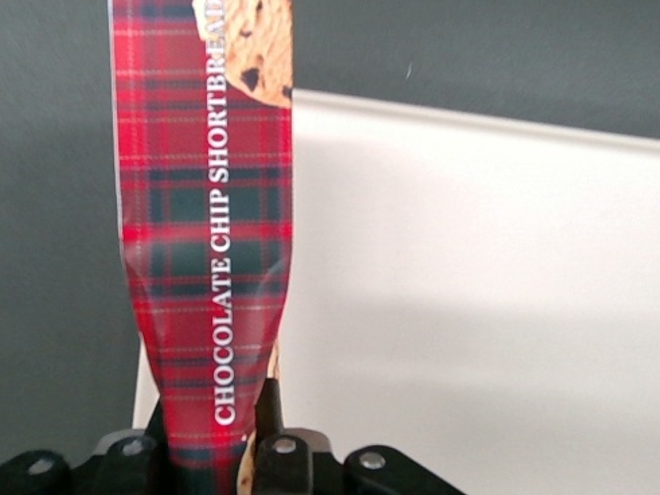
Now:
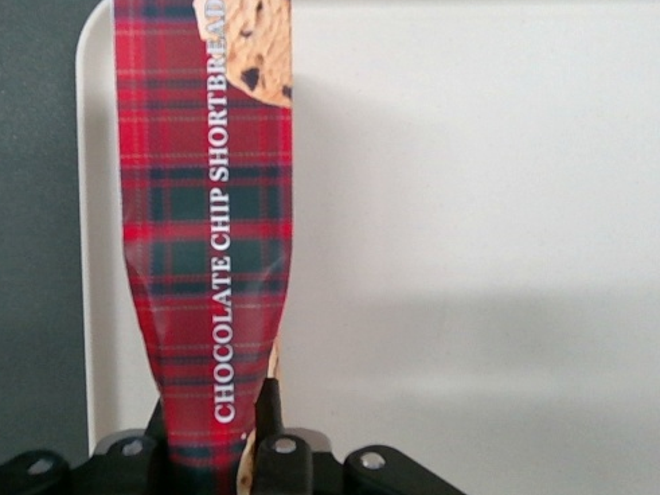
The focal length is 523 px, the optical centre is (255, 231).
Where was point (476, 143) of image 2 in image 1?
[431, 227]
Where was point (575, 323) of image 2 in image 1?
[479, 357]
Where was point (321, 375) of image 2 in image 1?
[303, 372]
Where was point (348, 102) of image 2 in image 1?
[349, 188]
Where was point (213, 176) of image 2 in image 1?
moved
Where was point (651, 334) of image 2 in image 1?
[527, 370]
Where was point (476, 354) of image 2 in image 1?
[410, 370]
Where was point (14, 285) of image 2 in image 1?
[95, 284]
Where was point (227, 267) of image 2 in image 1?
moved
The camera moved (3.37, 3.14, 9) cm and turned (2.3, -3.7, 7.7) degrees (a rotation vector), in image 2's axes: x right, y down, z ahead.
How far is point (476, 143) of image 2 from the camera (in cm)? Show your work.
In image 1: (431, 227)
Lens distortion: small
Corrected for the turn = (431, 227) rotated by (-2.3, 3.7, -7.7) degrees = (469, 222)
Disparity in y = 222 − 143 = 79 px
Pixels from centre = 222 − 231 = -9 px
Depth = (focal length × move down − pixels from centre × move ahead) ÷ disparity = (523 × 3.14 − (-9) × 9) ÷ 79 = (1642.22 − (-81)) ÷ 79 = 1723.22 ÷ 79 = 21.8 cm
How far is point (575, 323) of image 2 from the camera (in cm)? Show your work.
In image 1: (479, 357)
Lens distortion: small
Corrected for the turn = (479, 357) rotated by (-2.3, 3.7, -7.7) degrees = (540, 349)
Disparity in x = 540 − 575 = -35 px
Pixels from centre = 540 − 255 = 285 px
Depth = (focal length × move right − pixels from centre × move ahead) ÷ disparity = (523 × 3.37 − 285 × 9) ÷ (-35) = (1762.51 − 2565) ÷ (-35) = -802.49 ÷ (-35) = 22.9 cm
